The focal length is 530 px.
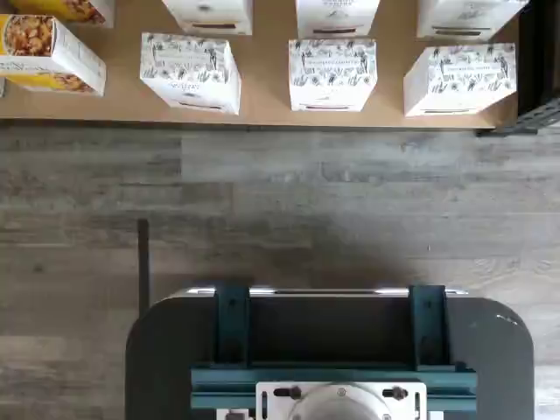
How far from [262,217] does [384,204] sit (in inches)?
9.03

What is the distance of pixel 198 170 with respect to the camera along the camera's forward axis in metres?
0.99

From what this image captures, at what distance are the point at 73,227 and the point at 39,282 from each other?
0.394 feet

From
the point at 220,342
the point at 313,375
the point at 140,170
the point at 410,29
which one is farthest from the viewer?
the point at 140,170

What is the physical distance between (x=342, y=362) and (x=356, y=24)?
0.53 meters

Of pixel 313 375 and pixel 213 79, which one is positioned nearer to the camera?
pixel 313 375

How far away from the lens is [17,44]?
0.72m

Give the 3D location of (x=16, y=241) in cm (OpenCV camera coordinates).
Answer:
(-50.8, 4.0, 99.5)

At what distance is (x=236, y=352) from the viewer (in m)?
0.63

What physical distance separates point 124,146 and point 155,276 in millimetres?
251

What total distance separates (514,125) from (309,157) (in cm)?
35.4

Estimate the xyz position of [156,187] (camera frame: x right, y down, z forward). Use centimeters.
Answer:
(-24.6, -6.0, 98.9)

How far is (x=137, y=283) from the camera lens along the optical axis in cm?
98.9

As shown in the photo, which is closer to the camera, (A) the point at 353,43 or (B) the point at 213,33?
(A) the point at 353,43

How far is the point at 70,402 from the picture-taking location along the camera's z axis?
3.251ft

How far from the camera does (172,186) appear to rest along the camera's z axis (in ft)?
3.24

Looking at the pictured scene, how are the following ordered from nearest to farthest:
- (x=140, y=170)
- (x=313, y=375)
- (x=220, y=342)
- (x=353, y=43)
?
(x=313, y=375)
(x=220, y=342)
(x=353, y=43)
(x=140, y=170)

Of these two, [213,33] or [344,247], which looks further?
[344,247]

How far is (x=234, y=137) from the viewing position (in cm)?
98.7

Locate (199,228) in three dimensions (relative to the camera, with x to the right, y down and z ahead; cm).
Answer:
(-16.6, 1.7, 98.6)

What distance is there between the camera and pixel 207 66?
732mm

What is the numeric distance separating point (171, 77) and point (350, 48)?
0.25 meters

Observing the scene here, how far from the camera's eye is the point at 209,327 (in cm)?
65.0
